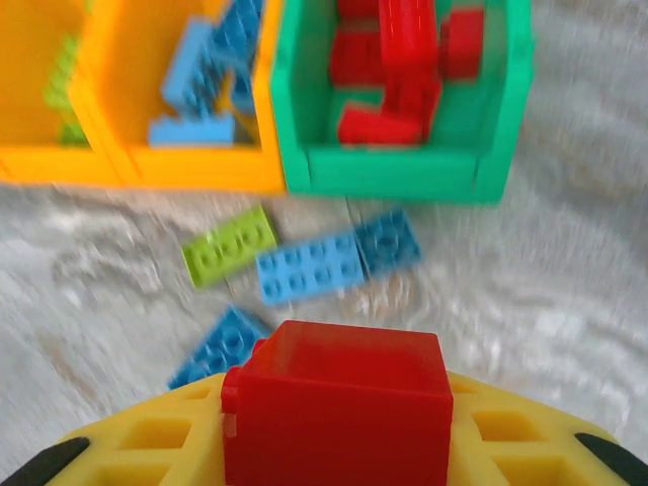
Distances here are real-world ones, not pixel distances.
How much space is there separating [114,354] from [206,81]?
20.5cm

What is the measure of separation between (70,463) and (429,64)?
0.24 m

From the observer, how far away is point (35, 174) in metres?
0.29

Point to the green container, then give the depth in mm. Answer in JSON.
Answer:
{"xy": [405, 172], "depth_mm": 212}

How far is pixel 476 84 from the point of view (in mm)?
248

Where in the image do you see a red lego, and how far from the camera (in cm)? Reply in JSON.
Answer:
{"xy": [336, 400], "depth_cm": 6.2}

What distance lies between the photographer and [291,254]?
240mm

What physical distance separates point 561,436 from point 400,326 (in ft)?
0.57

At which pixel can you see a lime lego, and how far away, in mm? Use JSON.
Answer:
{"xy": [230, 246], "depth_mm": 265}

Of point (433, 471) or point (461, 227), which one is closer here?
point (433, 471)

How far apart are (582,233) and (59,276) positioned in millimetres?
365

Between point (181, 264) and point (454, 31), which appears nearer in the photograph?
point (454, 31)

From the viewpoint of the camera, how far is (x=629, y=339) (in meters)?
0.20

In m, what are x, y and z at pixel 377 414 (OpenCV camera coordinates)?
(0.008, 0.027, 0.062)

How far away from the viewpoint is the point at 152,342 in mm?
273

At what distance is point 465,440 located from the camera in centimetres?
6.1

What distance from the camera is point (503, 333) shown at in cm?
22.0

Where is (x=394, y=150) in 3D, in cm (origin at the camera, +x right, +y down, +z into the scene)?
(3.7, -5.0, 21.2)

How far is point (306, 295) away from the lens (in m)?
0.23

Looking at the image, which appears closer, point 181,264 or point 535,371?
point 535,371
